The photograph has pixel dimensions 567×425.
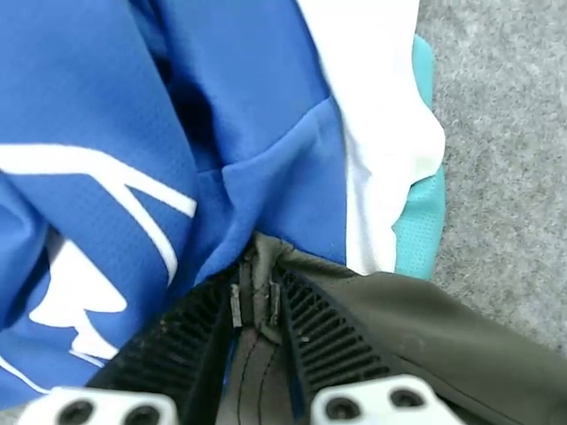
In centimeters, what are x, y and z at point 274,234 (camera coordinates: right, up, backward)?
(0.0, -0.8, -12.6)

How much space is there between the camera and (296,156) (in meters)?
0.115

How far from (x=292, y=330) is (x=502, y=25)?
146 mm

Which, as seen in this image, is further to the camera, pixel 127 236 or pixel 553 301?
pixel 553 301

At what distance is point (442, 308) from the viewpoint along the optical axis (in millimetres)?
139

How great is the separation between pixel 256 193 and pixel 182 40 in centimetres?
4.2

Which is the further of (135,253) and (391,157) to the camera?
(391,157)

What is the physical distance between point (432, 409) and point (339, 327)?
0.094ft

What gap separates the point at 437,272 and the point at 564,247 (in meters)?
0.058

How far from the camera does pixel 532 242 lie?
16.9 cm

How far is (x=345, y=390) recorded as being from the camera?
7.4 cm

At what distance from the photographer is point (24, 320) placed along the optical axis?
10.9 cm

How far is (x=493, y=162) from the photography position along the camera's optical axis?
164 mm

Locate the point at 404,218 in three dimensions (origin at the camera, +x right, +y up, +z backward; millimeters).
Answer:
(43, -4, -134)

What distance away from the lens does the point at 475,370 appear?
0.136 metres

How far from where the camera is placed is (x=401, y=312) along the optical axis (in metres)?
0.134

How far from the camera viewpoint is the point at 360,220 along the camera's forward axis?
0.435 feet

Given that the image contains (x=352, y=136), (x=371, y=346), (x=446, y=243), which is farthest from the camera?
(x=446, y=243)

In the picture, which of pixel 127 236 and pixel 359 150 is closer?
pixel 127 236

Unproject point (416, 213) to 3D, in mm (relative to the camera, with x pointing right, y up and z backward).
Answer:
(47, -2, -134)

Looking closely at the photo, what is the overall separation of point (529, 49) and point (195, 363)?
0.557 ft

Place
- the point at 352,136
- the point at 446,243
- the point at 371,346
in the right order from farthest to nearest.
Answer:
the point at 446,243
the point at 352,136
the point at 371,346

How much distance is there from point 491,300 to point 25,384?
17.3 centimetres
